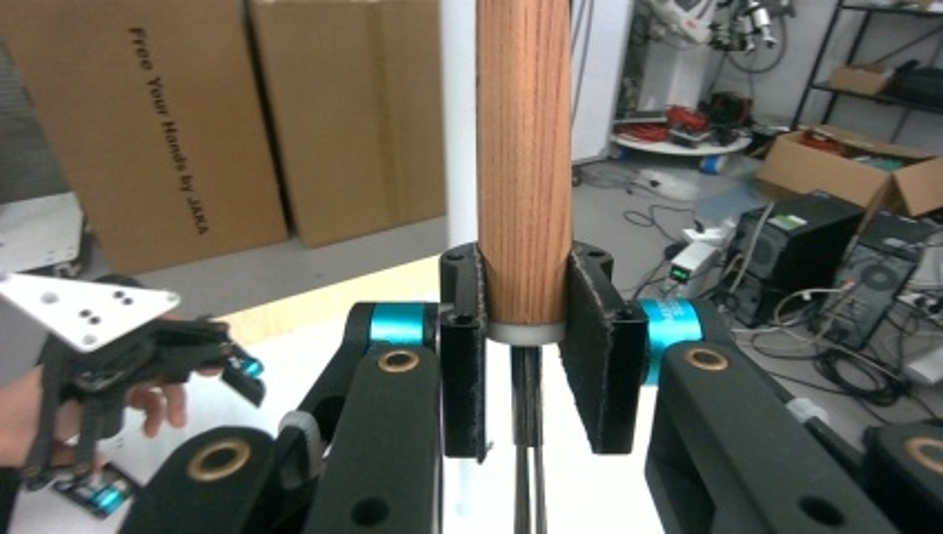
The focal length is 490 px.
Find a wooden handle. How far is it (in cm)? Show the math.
Location: (525, 183)
Endpoints: (479, 172), (570, 172)
Apparent size = 570 - 479 = 91 px
Real size ≈ 1.8 cm
Depth = focal length * real size / apparent size = 490 * 1.8 / 91 = 9.7 cm
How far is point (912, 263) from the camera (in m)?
1.292
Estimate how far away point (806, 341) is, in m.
1.508
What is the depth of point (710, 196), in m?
2.380
